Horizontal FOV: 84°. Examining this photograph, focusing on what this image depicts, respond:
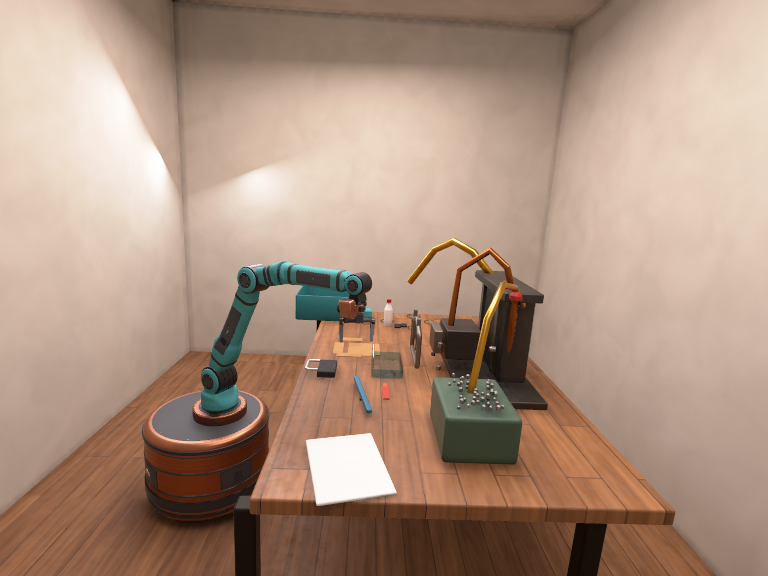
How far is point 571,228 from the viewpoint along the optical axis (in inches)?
134.89

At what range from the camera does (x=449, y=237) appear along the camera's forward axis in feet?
12.858

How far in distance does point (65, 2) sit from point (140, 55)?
2.458 ft

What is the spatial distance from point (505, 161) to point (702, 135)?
1.793 meters

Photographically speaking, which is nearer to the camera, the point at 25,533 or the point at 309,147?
the point at 25,533

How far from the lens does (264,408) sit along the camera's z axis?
225.4cm

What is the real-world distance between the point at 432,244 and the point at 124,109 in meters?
2.565

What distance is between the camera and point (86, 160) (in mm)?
2500

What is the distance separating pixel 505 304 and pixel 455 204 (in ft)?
7.288

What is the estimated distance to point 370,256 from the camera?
3.939 metres

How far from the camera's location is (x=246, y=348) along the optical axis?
410.4 cm

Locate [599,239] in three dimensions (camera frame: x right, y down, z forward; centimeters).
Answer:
(152.0, -34.2, 300.0)

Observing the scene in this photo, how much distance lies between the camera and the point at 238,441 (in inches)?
78.48

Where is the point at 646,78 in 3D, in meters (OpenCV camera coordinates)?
(1.579, -1.260, 2.558)

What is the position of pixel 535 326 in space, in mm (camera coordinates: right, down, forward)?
(1447, 368, 4063)

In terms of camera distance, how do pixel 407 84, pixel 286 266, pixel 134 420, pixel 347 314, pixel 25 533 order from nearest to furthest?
1. pixel 347 314
2. pixel 286 266
3. pixel 25 533
4. pixel 134 420
5. pixel 407 84

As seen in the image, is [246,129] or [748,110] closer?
[748,110]

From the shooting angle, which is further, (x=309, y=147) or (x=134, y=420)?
(x=309, y=147)

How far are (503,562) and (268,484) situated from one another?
1315mm

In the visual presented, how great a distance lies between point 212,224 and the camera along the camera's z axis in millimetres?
3838

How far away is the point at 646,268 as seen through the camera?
2477 mm

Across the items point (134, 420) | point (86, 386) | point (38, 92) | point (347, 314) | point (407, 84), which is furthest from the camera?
point (407, 84)

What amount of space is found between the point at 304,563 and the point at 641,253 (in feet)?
8.000
